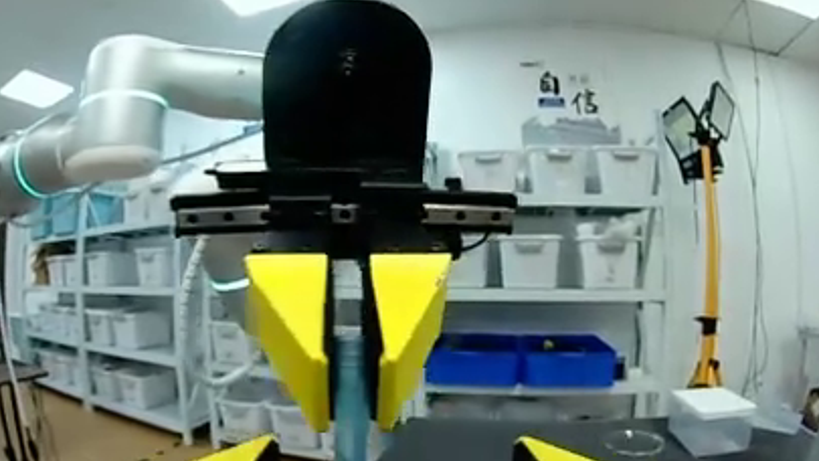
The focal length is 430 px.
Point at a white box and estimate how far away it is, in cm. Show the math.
Position in the image: (526, 257)
Edge pixels: (502, 261), (557, 261)
Size in the image = 557 − 502 = 55 px
True size ≈ 24.3 cm
Depth = focal length × true size ÷ size in the image = 430 × 24.3 ÷ 55 = 190.0 cm
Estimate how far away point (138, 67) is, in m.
0.40
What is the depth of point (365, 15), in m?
0.14
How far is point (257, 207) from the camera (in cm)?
15.5
